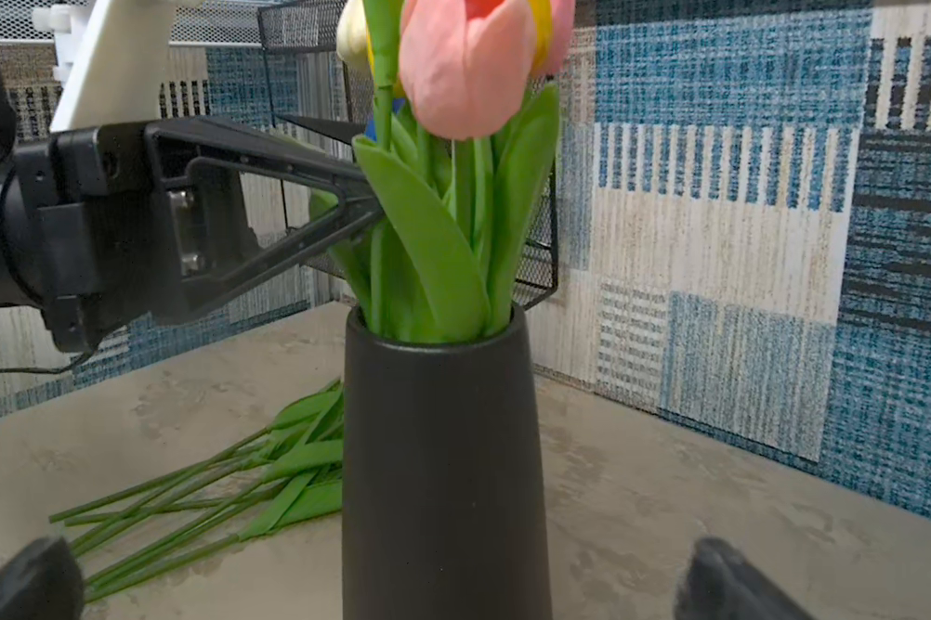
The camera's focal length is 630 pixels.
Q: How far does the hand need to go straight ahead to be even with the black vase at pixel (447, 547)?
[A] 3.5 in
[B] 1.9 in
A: A
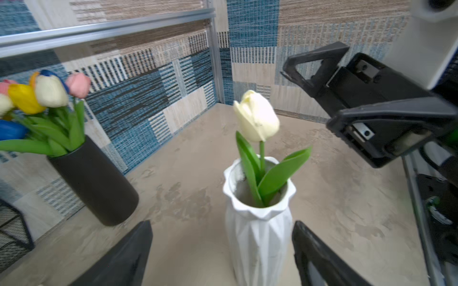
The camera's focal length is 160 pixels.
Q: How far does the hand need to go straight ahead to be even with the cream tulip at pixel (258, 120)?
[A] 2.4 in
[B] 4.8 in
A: A
